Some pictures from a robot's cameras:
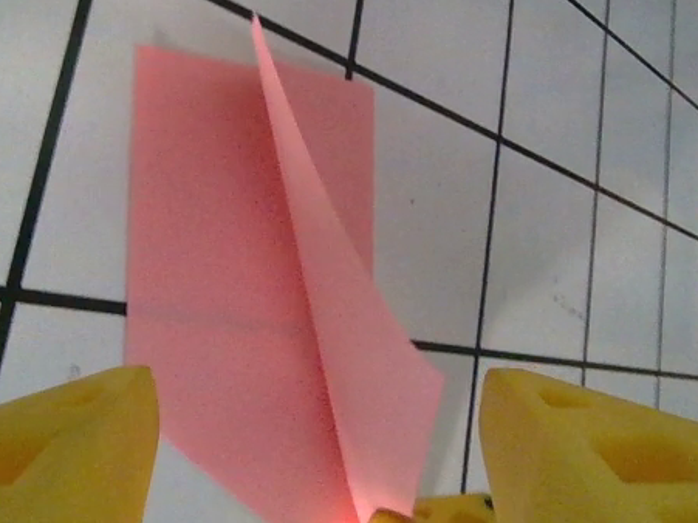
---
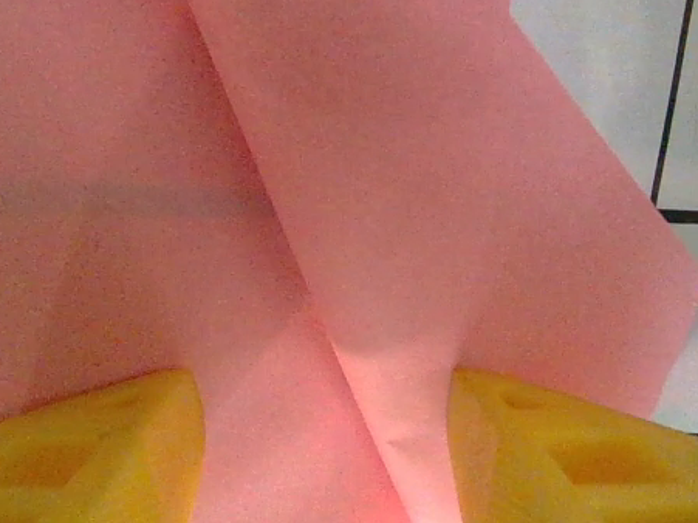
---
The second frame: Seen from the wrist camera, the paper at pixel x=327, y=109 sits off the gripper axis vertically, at 0.039 meters up.
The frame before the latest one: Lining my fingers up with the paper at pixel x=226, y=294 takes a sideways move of 0.028 meters left.
